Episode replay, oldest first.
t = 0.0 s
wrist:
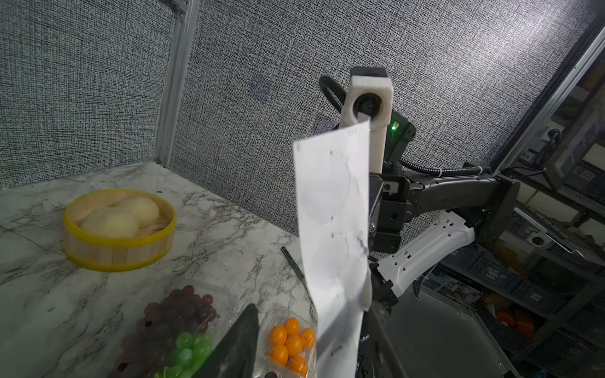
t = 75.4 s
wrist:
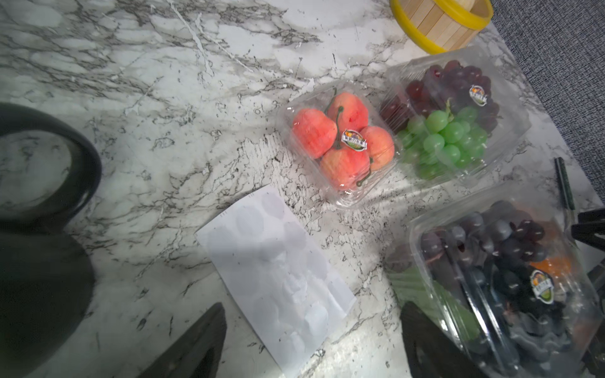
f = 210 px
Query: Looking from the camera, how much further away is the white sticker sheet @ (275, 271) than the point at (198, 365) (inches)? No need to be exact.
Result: 3 inches
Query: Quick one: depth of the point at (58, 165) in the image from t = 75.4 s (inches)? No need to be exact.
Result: 5 inches
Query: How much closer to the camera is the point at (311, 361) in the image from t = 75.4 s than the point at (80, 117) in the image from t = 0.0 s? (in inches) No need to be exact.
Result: 13 inches
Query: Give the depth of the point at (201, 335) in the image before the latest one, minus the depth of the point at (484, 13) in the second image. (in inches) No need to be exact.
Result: -3 inches
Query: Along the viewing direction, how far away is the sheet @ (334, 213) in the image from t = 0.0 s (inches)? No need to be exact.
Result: 3 inches
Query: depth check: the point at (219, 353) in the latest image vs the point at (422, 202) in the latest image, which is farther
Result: the point at (422, 202) in the latest image
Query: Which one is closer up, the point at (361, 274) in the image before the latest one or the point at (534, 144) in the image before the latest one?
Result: the point at (361, 274) in the image before the latest one
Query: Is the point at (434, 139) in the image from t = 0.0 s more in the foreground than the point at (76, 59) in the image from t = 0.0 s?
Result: no
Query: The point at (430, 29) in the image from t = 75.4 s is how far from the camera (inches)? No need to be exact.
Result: 13 inches
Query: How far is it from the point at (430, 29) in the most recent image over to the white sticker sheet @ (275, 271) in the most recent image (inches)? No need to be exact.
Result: 16 inches
